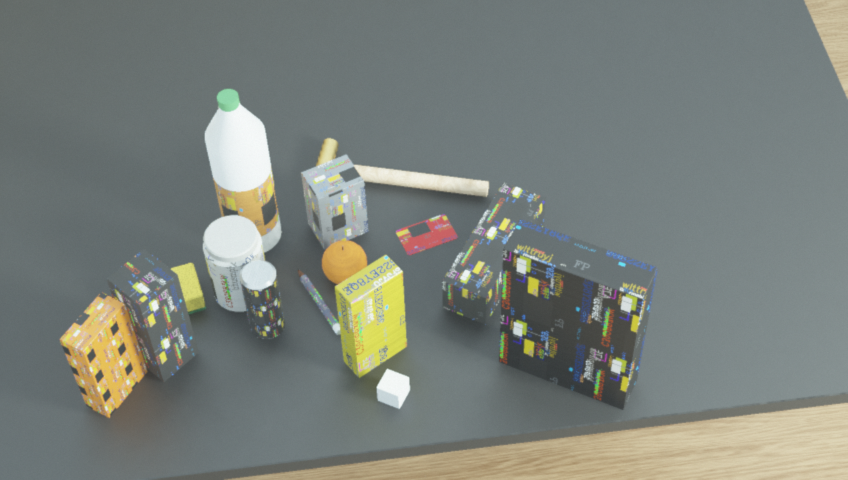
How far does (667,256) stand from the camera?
2145 millimetres

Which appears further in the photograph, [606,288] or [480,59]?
[480,59]

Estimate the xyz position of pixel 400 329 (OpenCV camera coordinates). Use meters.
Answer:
(-0.034, 0.131, 2.005)

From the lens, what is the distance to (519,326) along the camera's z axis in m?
1.935

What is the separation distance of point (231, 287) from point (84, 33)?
0.710 metres

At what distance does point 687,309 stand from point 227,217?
70.6 cm

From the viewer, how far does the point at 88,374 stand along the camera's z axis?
1901 millimetres

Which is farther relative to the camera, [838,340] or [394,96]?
[394,96]

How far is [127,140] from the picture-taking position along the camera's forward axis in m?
2.322

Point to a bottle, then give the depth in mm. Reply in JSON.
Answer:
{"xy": [243, 167], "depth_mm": 2004}

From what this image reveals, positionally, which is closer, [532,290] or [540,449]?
[532,290]

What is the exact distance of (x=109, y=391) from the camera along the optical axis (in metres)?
1.956

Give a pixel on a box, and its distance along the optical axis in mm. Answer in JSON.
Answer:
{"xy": [335, 201], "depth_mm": 2093}

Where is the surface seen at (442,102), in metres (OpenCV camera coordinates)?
(0.032, -0.236, 2.361)

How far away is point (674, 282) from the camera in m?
2.114

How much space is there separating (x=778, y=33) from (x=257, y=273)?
3.528 feet

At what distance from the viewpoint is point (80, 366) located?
189.5cm

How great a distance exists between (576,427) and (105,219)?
0.831 meters

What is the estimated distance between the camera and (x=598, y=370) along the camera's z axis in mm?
1927
